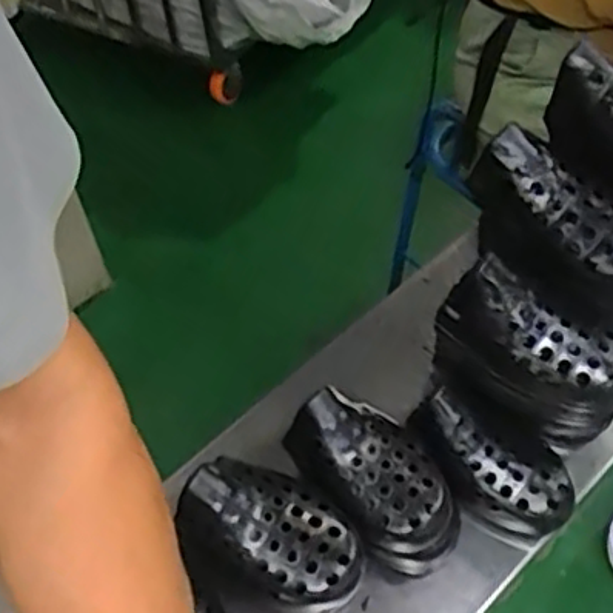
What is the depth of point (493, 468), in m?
0.59
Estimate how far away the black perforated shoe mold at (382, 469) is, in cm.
58.5
